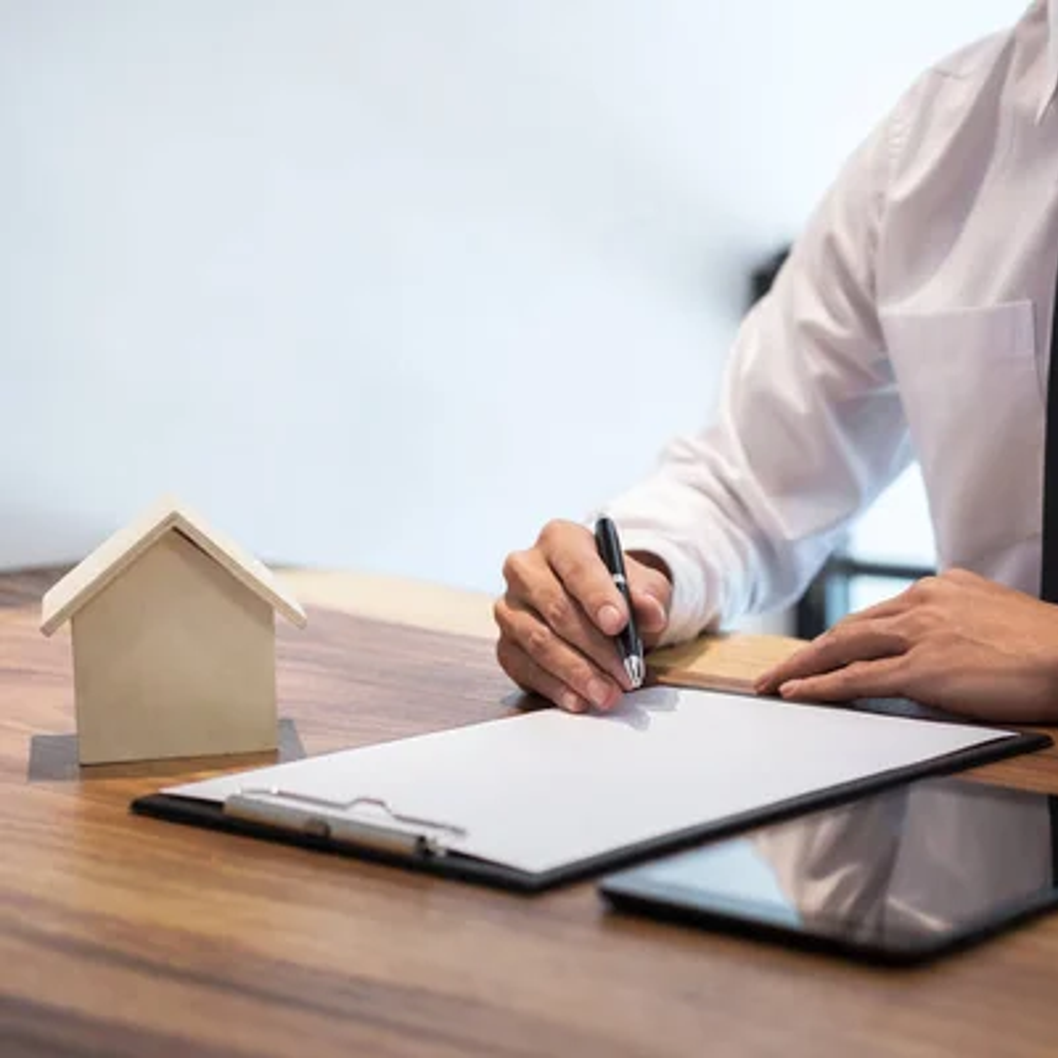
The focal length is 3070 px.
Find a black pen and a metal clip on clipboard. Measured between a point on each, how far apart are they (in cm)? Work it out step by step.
Black pen: at (620, 577), depth ≈ 137.4 cm
Metal clip on clipboard: at (345, 821), depth ≈ 105.5 cm
Gap in the image plane ≈ 11.0 cm
Depth gap = 137.4 − 105.5 = 31.9 cm
Straight-line distance = √(gap in the image plane² + depth gap²) = √(11.0² + 31.9²) = 33.7 cm
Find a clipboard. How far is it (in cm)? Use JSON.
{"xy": [482, 768], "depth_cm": 114.3}
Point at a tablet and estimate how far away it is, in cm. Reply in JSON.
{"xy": [908, 868], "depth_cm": 99.8}
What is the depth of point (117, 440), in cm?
188.3
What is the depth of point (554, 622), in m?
1.34
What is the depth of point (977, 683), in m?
1.26
